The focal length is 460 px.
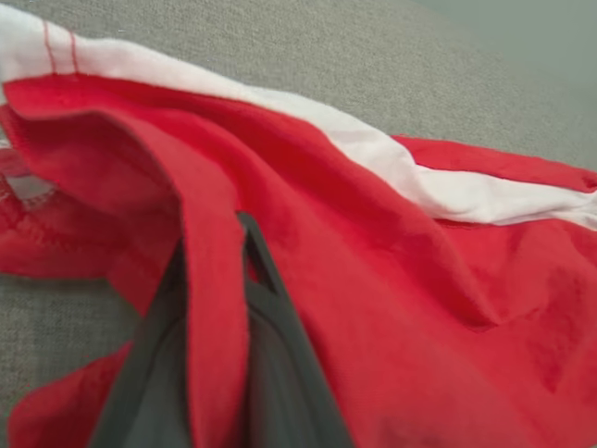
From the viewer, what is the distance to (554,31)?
0.797 m

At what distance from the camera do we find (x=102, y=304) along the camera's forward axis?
0.417ft

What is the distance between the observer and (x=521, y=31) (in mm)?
784

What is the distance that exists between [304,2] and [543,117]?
0.751 ft

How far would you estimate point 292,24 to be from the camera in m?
0.247

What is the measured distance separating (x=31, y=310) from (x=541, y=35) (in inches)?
35.16

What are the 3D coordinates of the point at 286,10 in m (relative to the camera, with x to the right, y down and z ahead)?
(-0.006, -0.120, 0.249)

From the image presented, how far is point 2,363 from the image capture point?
10.6 cm

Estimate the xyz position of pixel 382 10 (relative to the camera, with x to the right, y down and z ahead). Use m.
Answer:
(0.058, -0.150, 0.323)

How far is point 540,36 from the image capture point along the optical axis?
2.619 feet

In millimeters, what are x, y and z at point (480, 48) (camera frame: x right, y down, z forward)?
(149, -146, 397)

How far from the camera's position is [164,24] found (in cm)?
18.8

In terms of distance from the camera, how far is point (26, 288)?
0.116 meters

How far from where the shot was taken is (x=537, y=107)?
0.395 metres

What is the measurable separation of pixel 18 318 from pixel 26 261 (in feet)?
0.052
